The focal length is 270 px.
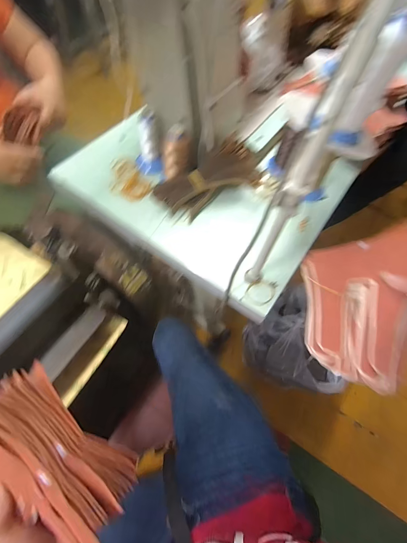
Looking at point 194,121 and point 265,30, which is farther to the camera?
point 265,30

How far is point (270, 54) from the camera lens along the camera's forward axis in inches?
24.65

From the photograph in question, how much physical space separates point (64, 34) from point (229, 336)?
79.88 inches

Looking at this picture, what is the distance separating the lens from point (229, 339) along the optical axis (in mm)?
1150

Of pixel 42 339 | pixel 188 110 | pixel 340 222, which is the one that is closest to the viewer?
pixel 188 110

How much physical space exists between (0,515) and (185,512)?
0.840 feet

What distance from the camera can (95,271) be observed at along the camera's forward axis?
0.561 metres

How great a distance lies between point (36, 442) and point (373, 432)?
4.005ft

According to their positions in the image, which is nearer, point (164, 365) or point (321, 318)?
point (321, 318)

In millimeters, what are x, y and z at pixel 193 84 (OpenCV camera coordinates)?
(-17, -304, 441)

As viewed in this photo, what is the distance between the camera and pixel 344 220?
4.439ft

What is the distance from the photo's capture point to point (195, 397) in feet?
1.787

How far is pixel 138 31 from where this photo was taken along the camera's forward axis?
1.383 feet

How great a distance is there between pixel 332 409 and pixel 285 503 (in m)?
0.769

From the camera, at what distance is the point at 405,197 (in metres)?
1.506

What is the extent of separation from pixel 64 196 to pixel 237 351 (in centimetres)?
86.0

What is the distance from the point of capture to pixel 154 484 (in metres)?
0.472

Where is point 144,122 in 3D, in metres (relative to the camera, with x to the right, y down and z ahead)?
(-0.112, -0.285, 0.519)

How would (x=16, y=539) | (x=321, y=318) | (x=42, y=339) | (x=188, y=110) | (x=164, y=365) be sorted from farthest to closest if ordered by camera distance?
(x=164, y=365)
(x=42, y=339)
(x=188, y=110)
(x=321, y=318)
(x=16, y=539)

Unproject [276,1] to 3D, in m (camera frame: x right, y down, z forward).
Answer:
(0.165, -0.608, 0.610)

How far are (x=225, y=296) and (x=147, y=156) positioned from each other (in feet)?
1.135

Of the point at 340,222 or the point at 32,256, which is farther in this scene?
the point at 340,222

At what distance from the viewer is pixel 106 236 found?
1.834 ft
